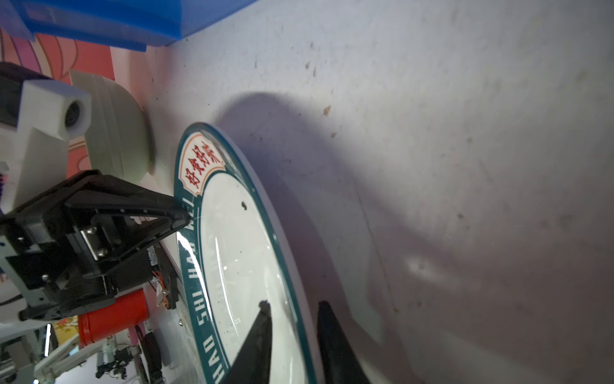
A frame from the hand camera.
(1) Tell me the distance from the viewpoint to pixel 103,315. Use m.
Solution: 0.617 metres
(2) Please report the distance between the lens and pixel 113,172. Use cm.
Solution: 26.7 centimetres
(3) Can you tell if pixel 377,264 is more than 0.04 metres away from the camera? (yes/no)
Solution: yes
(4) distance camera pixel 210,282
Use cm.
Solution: 18.7 centimetres
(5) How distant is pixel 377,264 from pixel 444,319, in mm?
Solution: 23 millimetres
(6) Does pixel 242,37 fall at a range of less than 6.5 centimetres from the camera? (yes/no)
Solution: no
